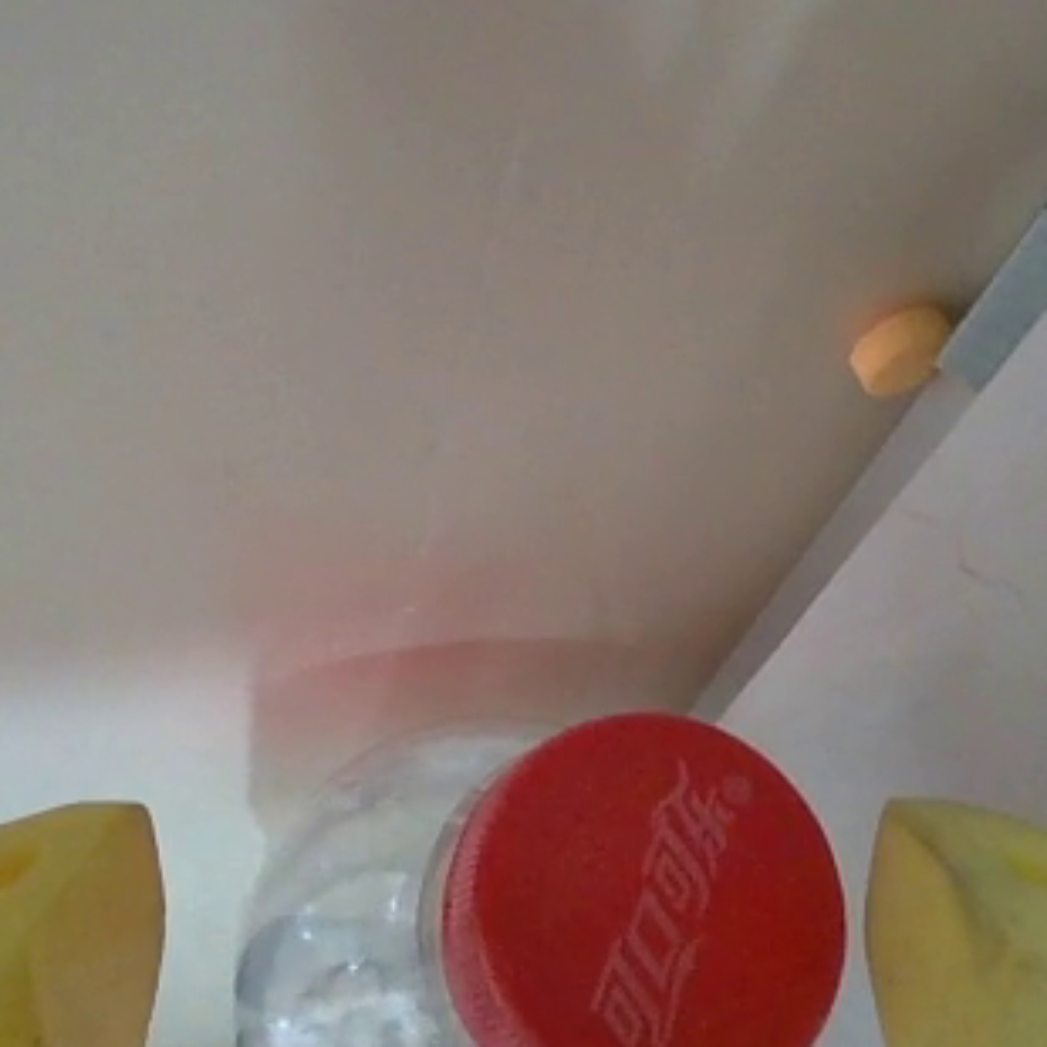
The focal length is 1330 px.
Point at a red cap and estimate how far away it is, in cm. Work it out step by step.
Pixel: (640, 889)
Opposite edges: (444, 922), (846, 922)
Apparent size = 846 − 444 = 402 px
Real size ≈ 2.8 cm
Depth = focal length × real size ÷ apparent size = 1330 × 2.8 ÷ 402 = 9.3 cm
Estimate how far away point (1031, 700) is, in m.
0.10
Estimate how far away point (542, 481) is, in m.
0.15
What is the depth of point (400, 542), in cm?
15.9
